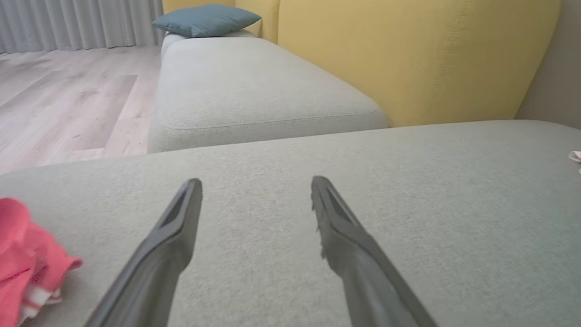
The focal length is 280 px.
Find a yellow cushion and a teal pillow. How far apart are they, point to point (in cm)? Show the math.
Yellow cushion: at (425, 24), depth ≈ 59.3 cm
Teal pillow: at (204, 21), depth ≈ 151.6 cm
Offset in the image plane ≈ 78.8 cm
Depth offset = 151.6 − 59.3 = 92.3 cm
Total distance = √(offset in the image plane² + depth offset²) = √(78.8² + 92.3²) = 121.4 cm
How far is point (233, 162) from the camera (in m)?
0.373
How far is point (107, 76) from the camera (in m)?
2.154
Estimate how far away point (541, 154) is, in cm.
38.9
